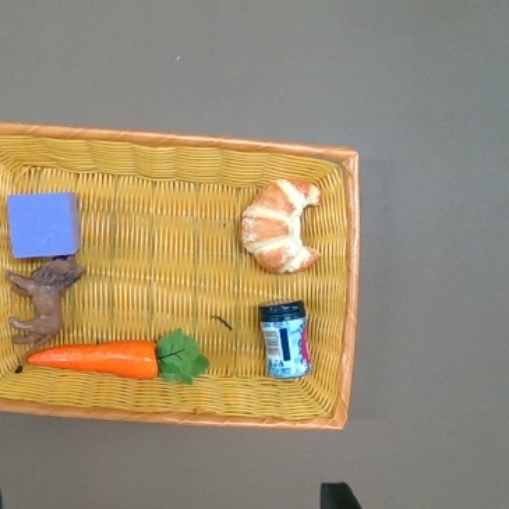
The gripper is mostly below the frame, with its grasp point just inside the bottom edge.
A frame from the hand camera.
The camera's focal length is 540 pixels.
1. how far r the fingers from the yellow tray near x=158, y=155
I'd put it at 16.3 in.
